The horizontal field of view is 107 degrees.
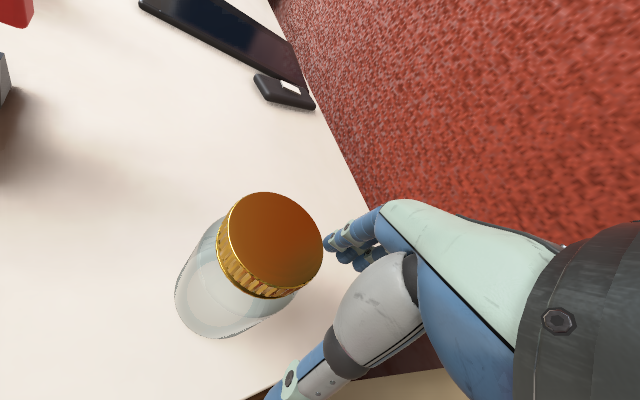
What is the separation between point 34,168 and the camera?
0.17 meters

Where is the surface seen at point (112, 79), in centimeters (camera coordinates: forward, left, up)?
(25.4, 22.2, 12.9)

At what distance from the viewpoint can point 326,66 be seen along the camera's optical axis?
63.3 cm

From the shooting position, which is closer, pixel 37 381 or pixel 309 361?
pixel 309 361

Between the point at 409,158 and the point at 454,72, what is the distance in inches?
5.91

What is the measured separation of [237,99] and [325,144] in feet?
0.57

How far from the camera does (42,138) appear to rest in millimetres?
185

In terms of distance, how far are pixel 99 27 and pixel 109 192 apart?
0.24 metres

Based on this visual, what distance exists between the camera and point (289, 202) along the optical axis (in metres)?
0.16

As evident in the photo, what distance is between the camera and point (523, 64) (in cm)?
32.0

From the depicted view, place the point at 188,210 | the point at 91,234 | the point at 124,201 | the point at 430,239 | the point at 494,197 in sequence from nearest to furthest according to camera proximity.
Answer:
the point at 430,239 → the point at 91,234 → the point at 124,201 → the point at 188,210 → the point at 494,197

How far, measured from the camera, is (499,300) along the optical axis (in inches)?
1.86

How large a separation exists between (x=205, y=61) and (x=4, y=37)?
207mm

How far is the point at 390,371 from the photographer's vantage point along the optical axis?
49.9 cm

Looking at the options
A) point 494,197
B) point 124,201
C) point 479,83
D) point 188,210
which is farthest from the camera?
point 479,83

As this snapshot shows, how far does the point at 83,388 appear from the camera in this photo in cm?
13.0

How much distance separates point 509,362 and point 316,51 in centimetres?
77.4

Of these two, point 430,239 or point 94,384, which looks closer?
point 430,239

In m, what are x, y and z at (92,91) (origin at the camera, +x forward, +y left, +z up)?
(0.233, 0.223, 0.106)

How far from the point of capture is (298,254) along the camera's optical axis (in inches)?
5.48

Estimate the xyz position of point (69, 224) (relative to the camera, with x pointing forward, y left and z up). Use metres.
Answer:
(0.166, 0.175, -0.017)

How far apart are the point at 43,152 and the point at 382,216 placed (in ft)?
0.83

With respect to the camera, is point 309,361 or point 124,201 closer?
point 309,361
